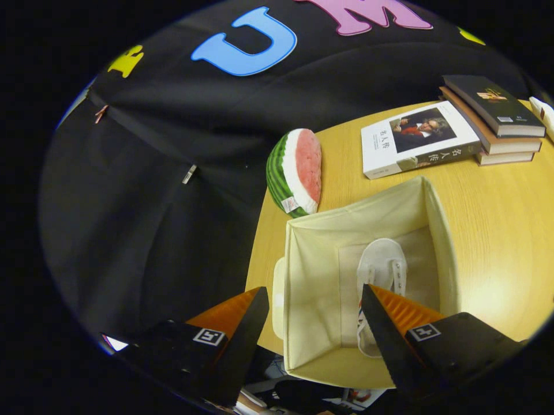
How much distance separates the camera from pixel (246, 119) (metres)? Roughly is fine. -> Somewhere near 0.70 metres.
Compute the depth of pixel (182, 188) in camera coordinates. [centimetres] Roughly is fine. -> Looks like 91 centimetres.
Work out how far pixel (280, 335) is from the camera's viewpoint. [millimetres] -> It's about 381 millimetres away.
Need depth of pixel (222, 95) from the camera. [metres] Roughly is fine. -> Somewhere near 0.60 metres.
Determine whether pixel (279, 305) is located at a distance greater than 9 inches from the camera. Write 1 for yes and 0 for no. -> 1
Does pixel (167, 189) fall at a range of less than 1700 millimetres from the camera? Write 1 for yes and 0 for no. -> 1
